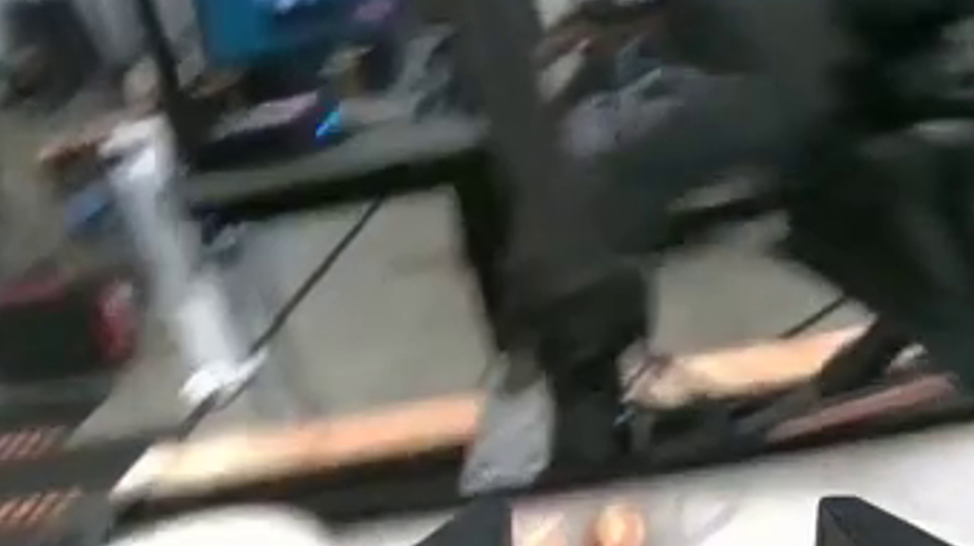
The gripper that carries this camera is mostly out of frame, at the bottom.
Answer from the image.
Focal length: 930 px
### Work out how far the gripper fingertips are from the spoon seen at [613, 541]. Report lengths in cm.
40.3

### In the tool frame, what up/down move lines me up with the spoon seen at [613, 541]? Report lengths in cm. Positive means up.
-20.0

